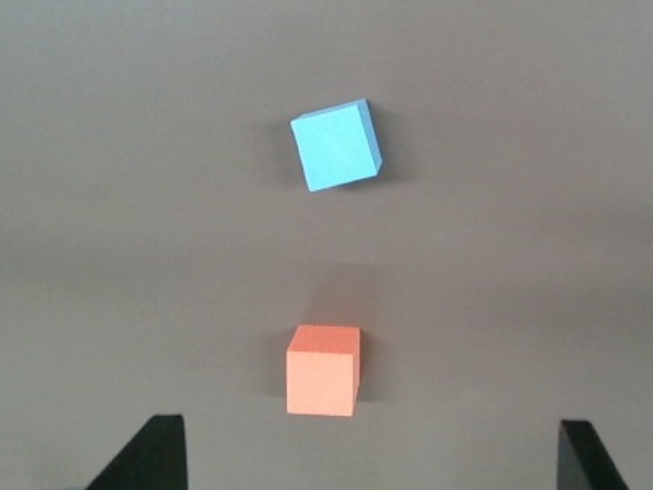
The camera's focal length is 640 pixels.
Q1. Teleop here, how wide is the orange block seen at (322, 352) so I can set the jaws?
A1. Around 6.4 centimeters

Q2. Estimate the camera's range to the orange block seen at (322, 352).
A2. Around 58.0 centimeters

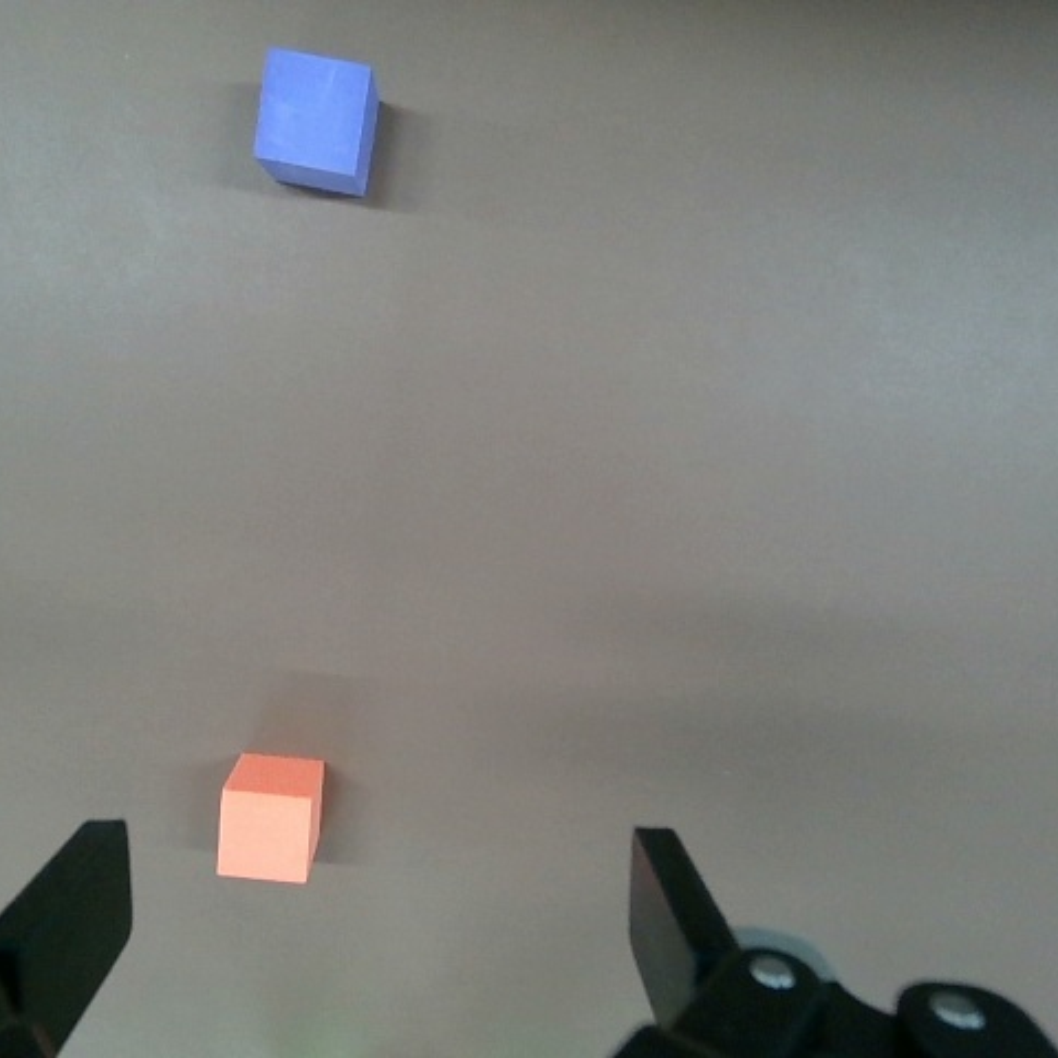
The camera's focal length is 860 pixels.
Q3. Estimate the camera's range to the orange block seen at (270, 814).
A3. Around 56.9 centimeters

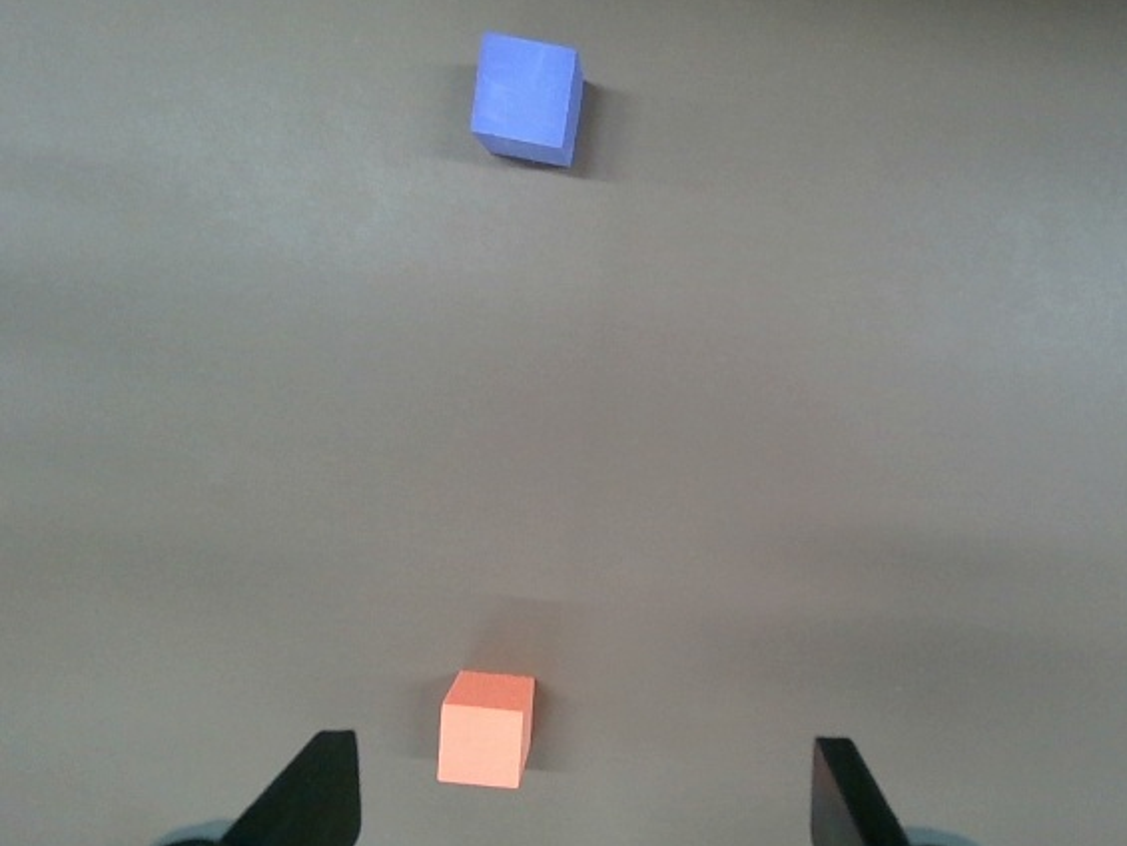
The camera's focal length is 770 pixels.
Q4. Estimate the camera's range to the blue block seen at (529, 86).
A4. Around 48.5 centimeters

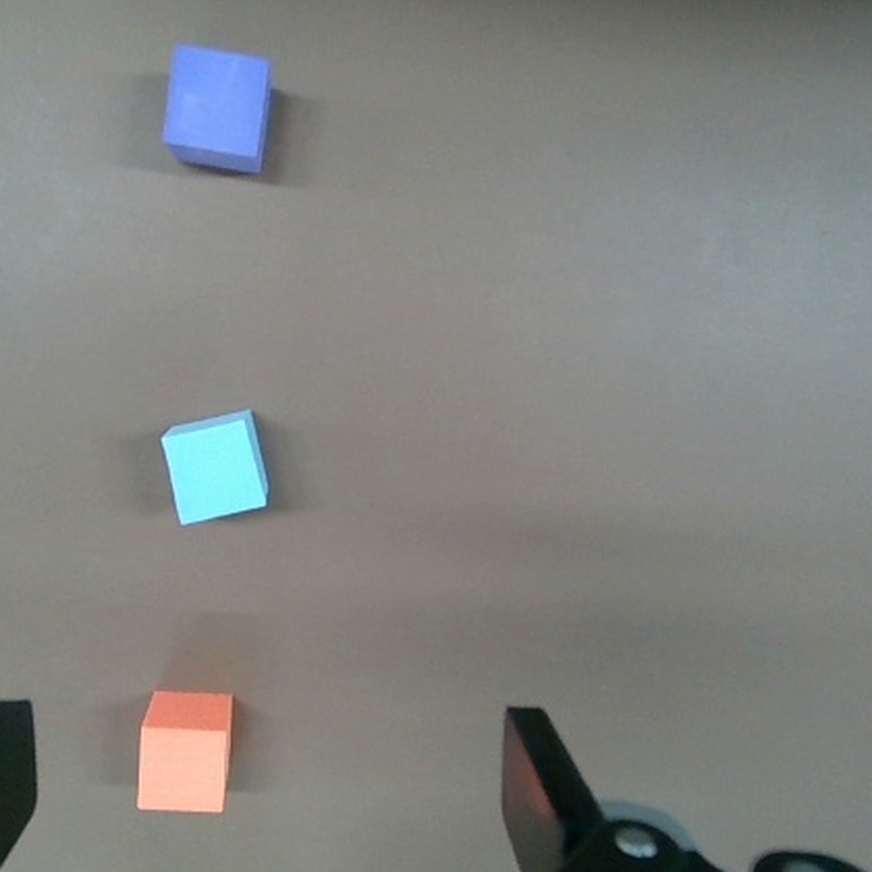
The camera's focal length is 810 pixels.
Q5. Estimate the camera's range to the orange block seen at (187, 725).
A5. Around 57.7 centimeters

